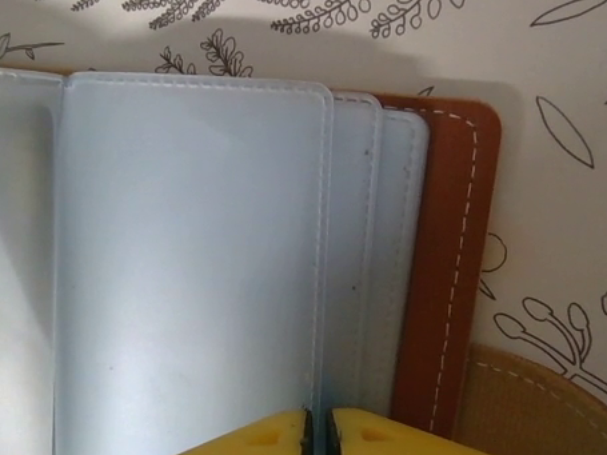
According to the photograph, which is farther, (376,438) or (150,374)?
(150,374)

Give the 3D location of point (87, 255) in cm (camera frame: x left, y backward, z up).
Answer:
(4.1, -10.0, -0.5)

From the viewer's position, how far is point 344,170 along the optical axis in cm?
8.5

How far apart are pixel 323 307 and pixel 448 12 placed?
0.175ft

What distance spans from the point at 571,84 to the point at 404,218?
0.110 feet

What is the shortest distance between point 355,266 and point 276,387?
2.6 centimetres

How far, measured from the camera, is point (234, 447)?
0.245ft

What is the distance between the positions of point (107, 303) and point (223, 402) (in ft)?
0.095

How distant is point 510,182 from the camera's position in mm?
86

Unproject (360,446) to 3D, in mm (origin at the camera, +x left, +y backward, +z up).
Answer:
(-8, -74, -32)

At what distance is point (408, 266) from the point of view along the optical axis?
0.087 metres

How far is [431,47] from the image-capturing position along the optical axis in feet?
0.286

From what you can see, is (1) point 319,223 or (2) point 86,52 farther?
(2) point 86,52

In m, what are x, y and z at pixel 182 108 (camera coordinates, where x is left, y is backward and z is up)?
(0.021, -0.091, 0.021)

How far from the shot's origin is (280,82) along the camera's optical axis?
87 mm

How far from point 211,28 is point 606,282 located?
3.25 inches

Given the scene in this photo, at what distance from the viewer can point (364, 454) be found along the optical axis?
0.072 m

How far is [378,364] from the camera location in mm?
90

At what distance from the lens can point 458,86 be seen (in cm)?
8.6
